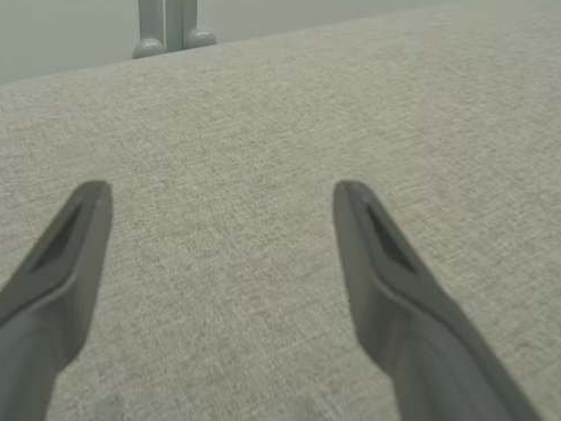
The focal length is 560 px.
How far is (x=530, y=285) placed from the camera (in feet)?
0.593

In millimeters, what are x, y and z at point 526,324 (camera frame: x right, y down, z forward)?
(68, 32, 168)

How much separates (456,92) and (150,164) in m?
0.161

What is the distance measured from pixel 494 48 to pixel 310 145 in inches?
7.03

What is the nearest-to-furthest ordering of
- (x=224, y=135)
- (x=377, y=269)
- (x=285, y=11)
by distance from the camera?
(x=377, y=269) → (x=224, y=135) → (x=285, y=11)

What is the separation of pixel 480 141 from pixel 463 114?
2.3 centimetres

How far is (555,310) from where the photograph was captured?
174 mm

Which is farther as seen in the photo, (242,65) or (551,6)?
(551,6)

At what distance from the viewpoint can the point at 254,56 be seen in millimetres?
321

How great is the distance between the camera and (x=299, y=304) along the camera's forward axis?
0.163m

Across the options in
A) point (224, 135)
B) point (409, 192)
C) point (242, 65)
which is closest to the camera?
point (409, 192)

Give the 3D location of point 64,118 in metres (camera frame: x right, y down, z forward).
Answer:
(-0.097, -0.041, 0.236)

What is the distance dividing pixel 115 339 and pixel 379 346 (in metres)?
0.083

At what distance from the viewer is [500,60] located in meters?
0.325

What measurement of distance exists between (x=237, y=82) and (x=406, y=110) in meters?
0.084

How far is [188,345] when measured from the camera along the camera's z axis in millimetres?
147

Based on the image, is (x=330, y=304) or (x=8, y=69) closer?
(x=330, y=304)

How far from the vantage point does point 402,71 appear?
305mm

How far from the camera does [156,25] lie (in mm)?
631

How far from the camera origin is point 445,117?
10.25 inches

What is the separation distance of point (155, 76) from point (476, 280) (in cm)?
18.8

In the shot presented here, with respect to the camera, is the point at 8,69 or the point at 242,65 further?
the point at 8,69

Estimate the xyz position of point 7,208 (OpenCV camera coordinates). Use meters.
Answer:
(-0.094, 0.000, 0.181)
